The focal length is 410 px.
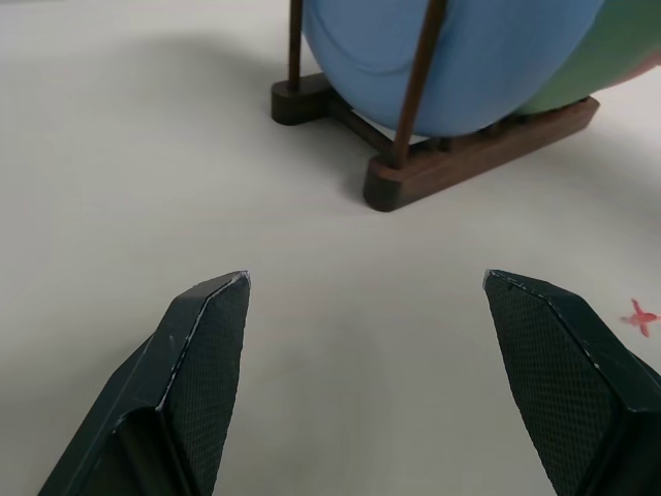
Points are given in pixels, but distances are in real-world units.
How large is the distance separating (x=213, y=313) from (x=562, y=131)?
28.2 cm

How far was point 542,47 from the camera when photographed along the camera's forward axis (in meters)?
0.143

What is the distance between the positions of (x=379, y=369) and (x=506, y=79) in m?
0.119

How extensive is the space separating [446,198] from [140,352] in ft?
0.595

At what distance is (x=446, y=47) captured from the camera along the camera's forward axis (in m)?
0.154

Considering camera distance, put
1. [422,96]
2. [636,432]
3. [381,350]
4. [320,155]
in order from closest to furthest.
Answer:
[636,432] → [381,350] → [422,96] → [320,155]

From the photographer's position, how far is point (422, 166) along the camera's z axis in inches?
7.93

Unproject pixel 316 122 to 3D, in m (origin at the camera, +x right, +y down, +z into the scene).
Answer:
(-0.009, -0.080, 0.254)

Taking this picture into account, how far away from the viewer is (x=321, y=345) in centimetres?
13.3

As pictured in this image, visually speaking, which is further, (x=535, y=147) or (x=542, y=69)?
(x=535, y=147)

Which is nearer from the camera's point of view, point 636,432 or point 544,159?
point 636,432

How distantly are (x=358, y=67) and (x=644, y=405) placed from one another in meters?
0.183

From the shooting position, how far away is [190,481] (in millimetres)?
63

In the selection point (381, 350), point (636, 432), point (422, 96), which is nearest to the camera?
point (636, 432)

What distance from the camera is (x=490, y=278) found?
0.334ft

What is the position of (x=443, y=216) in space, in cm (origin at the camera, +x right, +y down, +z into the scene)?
(5.7, -1.7, 20.5)

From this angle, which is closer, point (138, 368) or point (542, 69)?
point (138, 368)

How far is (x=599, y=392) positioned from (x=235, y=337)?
0.219 ft

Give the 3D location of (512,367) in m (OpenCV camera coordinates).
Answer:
(0.040, 0.026, 0.089)

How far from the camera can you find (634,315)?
17.3 cm

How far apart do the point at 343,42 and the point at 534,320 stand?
172mm

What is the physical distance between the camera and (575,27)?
13.8cm

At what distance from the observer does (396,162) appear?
193 mm
